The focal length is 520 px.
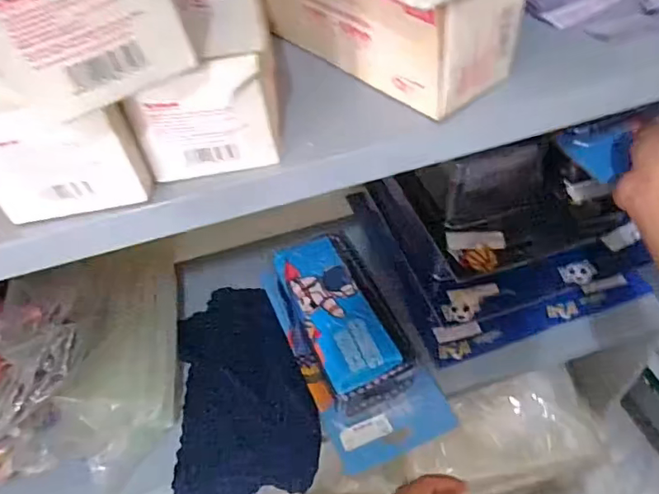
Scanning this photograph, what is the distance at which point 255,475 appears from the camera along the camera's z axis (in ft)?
1.77

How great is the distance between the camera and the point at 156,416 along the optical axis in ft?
1.69

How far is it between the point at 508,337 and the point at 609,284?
13.4 centimetres

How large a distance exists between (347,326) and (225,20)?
13.15 inches

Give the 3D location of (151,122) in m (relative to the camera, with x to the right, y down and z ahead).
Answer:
(-0.077, -0.054, 0.233)

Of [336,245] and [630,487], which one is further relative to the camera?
[630,487]

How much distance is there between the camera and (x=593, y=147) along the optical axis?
44.9cm

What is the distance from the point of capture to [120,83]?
7.62 inches

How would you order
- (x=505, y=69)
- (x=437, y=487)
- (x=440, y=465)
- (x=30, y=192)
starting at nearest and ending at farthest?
1. (x=30, y=192)
2. (x=505, y=69)
3. (x=437, y=487)
4. (x=440, y=465)

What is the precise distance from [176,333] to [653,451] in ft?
2.77

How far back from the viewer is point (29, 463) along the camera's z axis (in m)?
0.45

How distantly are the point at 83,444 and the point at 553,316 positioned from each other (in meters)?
0.49

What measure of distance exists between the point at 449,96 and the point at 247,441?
1.402 feet

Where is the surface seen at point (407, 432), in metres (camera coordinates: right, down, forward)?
(0.075, 0.180, 0.497)

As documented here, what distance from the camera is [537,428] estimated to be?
71.2 cm

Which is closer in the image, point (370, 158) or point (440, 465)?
point (370, 158)

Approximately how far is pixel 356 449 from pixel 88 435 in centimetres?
25.0

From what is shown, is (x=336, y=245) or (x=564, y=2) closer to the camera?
(x=564, y=2)

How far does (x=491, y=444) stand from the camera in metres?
0.71

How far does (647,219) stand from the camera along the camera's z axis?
0.35m

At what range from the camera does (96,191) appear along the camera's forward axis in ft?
0.79

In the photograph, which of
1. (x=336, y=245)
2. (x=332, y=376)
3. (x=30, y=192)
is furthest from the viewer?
(x=336, y=245)

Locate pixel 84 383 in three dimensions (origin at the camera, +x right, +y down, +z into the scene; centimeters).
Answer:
(-23.4, 13.1, 50.6)
